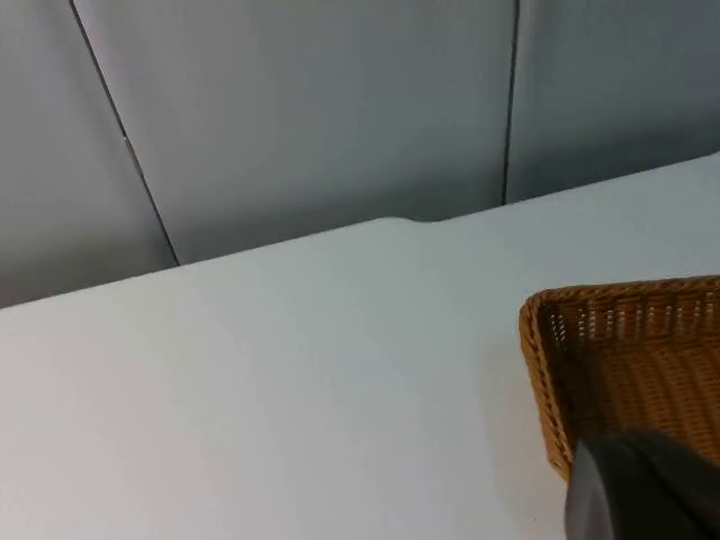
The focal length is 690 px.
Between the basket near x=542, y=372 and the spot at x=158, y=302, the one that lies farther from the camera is the spot at x=158, y=302.
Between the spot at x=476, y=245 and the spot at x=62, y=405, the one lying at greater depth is the spot at x=476, y=245.
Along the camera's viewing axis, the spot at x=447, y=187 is 83.2 centimetres out.
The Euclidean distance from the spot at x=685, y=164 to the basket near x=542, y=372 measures 40.6 centimetres.
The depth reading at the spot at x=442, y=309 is 67.4 centimetres.
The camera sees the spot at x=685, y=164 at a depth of 79.3 centimetres.
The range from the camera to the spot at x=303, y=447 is 57.7 centimetres.
